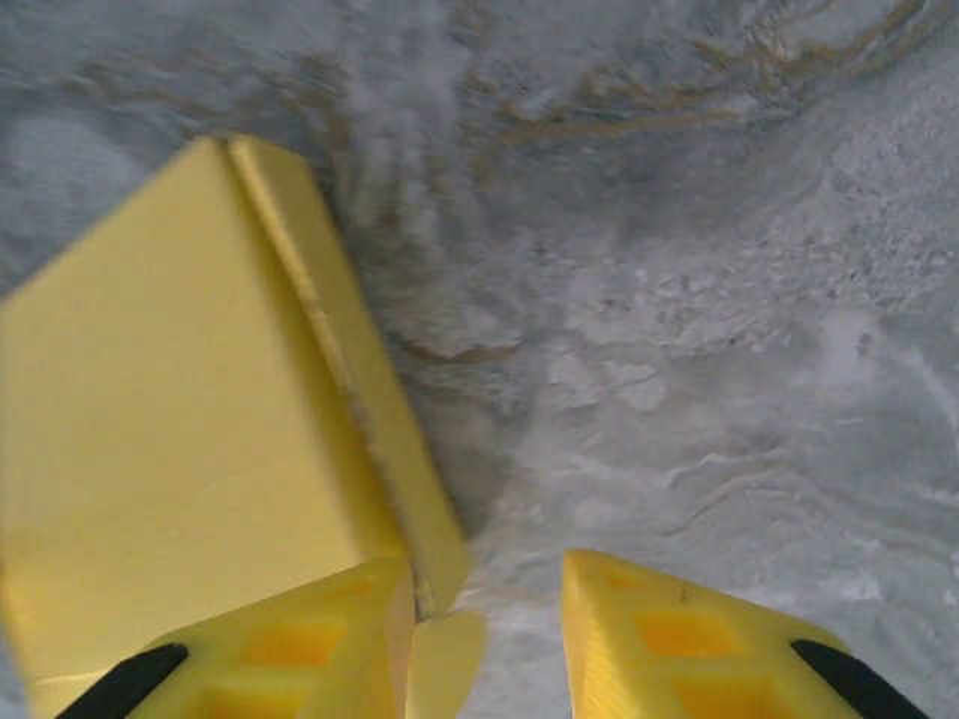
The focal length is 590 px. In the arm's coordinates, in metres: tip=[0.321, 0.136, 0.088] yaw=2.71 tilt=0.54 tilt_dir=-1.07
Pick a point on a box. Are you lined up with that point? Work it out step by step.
Box: pixel (165, 435)
Spot straight below the gripper: (601, 460)
Offset right in the picture: about -0.118 m
Offset up in the picture: about 0.006 m
Picture right, in the arm's axes = (cos(yaw), sin(yaw)) = (cos(2.71), sin(2.71)) = (-0.908, 0.418)
Picture up, in the arm's axes = (-sin(yaw), cos(yaw)) = (-0.418, -0.908)
Move = offset right * picture right + offset up * picture up = -0.118 * (-0.908, 0.418) + 0.006 * (-0.418, -0.908) = (0.105, -0.055) m
Target = tip + move = (0.321, 0.136) + (0.105, -0.055) = (0.426, 0.081) m
Distance to move = sqrt(0.105^2 + (-0.055)^2) = 0.119 m
Lined up (within 0.02 m)? 0.119 >= 0.02, so no
